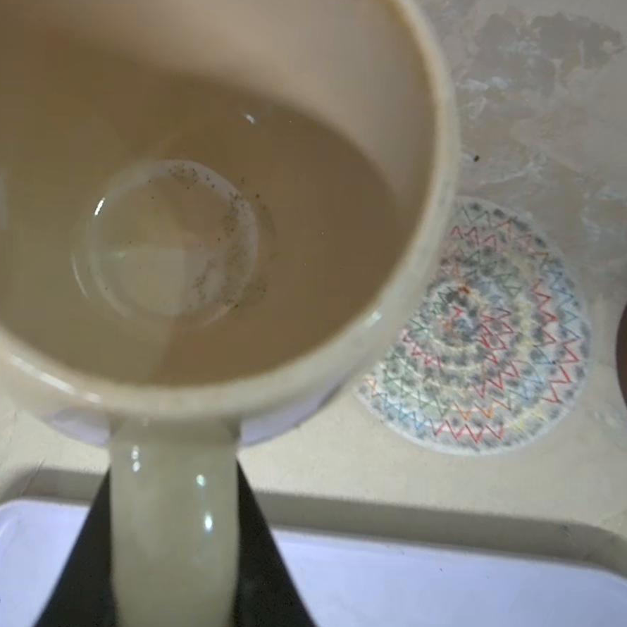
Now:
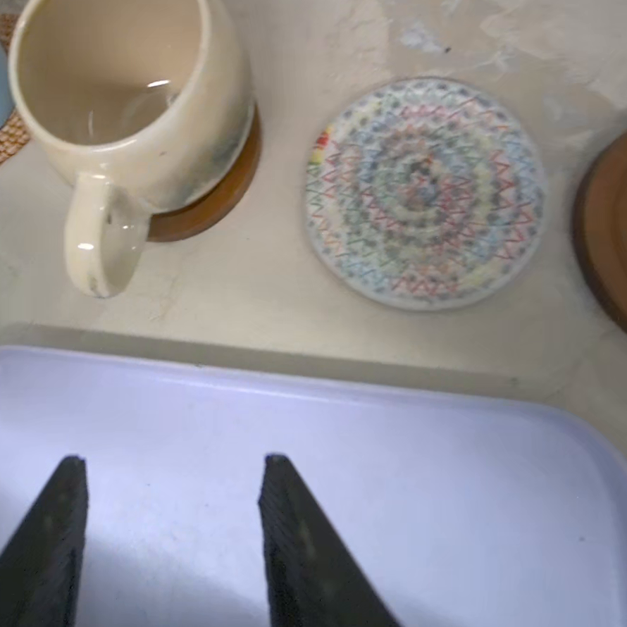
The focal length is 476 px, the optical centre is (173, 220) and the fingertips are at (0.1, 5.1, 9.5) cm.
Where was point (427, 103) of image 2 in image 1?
[460, 225]
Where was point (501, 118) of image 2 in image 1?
[540, 244]
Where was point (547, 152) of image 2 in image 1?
[587, 277]
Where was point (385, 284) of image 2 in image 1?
[426, 428]
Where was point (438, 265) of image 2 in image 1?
[482, 407]
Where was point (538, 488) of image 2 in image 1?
out of view
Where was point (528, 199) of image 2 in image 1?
[572, 335]
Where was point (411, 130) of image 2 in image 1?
[445, 254]
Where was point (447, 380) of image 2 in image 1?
[495, 530]
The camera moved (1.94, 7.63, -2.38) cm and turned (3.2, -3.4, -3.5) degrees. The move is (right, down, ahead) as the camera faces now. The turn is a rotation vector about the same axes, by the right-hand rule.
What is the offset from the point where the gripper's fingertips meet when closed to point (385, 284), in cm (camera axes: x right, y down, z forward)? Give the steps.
Match in image 1: (426, 428)
Lens distortion: small
Corrected for the turn = (426, 428) rotated by (-3.2, 3.4, 3.5) degrees = (456, 485)
Parallax in y = 485 - 284 = 201 px
Pixels from centre = 485 - 220 = 265 px
Depth = (focal length * move down - pixels from centre * move ahead) / parallax = (476 * 7.63 - 265 * (-2.38)) / 201 = (3631.88 - (-630.7)) / 201 = 4262.58 / 201 = 21.2 cm
Right of the camera: about 9.4 cm
Down from the camera: about 2.7 cm
From the fingertips = (right, down, depth) - fingertips = (9.4, 2.7, 21.2) - (0.1, 5.1, 9.5) = (9.3, -2.4, 11.7) cm
If I closed now, would that point be between the fingertips? no
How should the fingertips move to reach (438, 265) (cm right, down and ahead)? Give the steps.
Match in image 1: (482, 407)
Lens distortion: small
Corrected for the turn = (482, 407) rotated by (-3.2, 3.4, 3.5) degrees = (519, 468)
Parallax in y = 468 - 265 = 203 px
Pixels from centre = 468 - 220 = 248 px
Depth = (focal length * move down - pixels from centre * move ahead) / parallax = (476 * 7.63 - 248 * (-2.38)) / 203 = (3631.88 - (-590.24)) / 203 = 4222.12 / 203 = 20.8 cm
Right of the camera: about 11.6 cm
Down from the camera: about 1.8 cm
From the fingertips = (right, down, depth) - fingertips = (11.6, 1.8, 20.8) - (0.1, 5.1, 9.5) = (11.5, -3.3, 11.3) cm
If I closed now, would that point be between the fingertips? no
